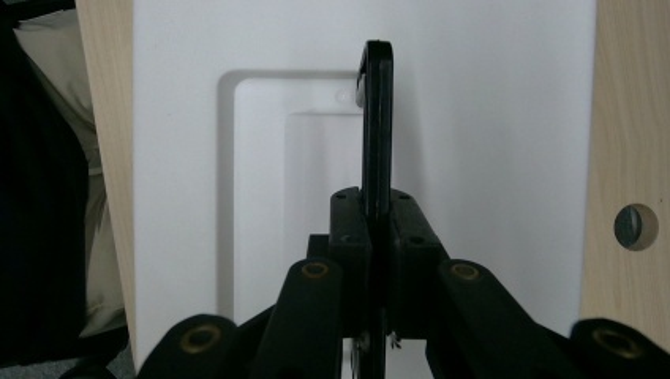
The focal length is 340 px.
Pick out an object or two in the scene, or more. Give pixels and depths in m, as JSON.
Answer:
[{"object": "thin black handle", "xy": [376, 119], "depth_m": 0.077}, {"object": "lid", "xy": [489, 119], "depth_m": 0.121}]

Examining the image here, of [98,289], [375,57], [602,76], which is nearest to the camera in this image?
[375,57]

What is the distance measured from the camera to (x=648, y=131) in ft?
1.173

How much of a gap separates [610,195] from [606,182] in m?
0.014

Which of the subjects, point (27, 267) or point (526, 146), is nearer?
point (526, 146)

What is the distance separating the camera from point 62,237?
36.7 cm

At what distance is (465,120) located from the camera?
4.76 inches

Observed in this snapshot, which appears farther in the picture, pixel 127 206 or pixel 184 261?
pixel 127 206

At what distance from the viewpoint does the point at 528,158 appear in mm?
122

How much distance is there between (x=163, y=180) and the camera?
129 millimetres

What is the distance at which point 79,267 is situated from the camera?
1.265ft

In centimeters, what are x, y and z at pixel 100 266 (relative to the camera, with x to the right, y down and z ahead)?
(-26.9, 8.8, 39.1)

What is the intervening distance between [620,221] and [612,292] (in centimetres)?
7.5

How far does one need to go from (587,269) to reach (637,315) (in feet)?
0.249

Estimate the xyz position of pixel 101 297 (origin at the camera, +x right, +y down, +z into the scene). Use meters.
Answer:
(-0.275, 0.128, 0.402)

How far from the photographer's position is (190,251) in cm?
13.6

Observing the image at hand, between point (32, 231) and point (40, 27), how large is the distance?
228 mm

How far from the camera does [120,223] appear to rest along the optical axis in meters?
0.320
